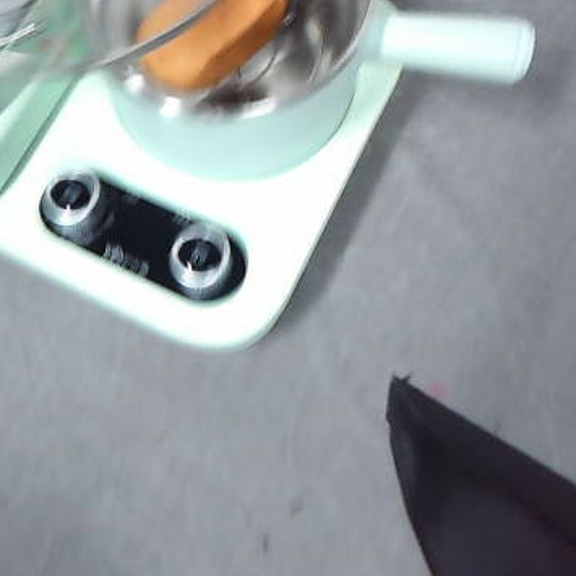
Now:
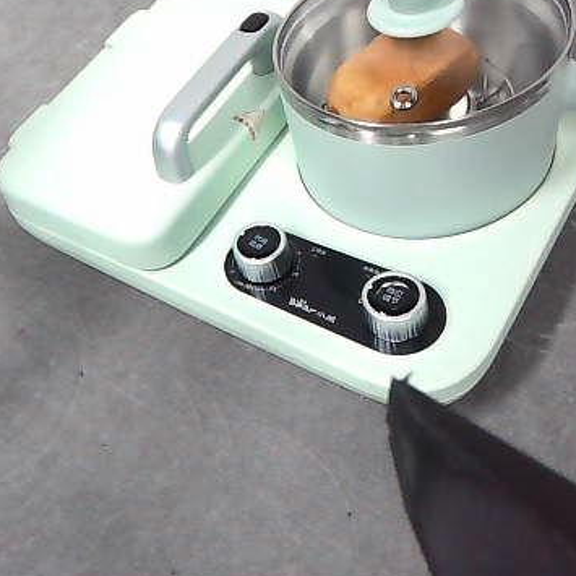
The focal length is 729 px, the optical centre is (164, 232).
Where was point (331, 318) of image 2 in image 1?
[144, 264]
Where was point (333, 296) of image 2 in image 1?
[145, 242]
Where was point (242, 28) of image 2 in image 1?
out of view
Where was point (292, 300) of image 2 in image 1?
[107, 247]
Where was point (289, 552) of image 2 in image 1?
[109, 476]
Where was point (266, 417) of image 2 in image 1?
[87, 350]
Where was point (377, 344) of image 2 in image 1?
[185, 296]
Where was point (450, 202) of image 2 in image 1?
[255, 157]
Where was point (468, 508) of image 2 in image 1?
on the gripper
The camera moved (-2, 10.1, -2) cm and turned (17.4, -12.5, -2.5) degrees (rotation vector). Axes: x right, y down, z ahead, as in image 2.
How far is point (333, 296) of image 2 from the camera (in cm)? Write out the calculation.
Match in image 1: (145, 242)
Lens distortion: small
With the camera's turn undone = (145, 242) rotated by (-17.4, 12.5, 2.5) degrees = (305, 478)
Parallax in y = 478 − 296 = 182 px
Pixels from centre = 478 − 232 = 246 px
Depth = (focal length × move down − pixels from centre × move ahead) / parallax = (729 × 10.1 − 246 × (-2)) / 182 = (7362.9 − (-492)) / 182 = 7854.9 / 182 = 43.2 cm
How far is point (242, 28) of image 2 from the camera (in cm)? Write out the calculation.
Match in image 1: out of view, so can't triangulate
Estimated depth ≈ 48.7 cm
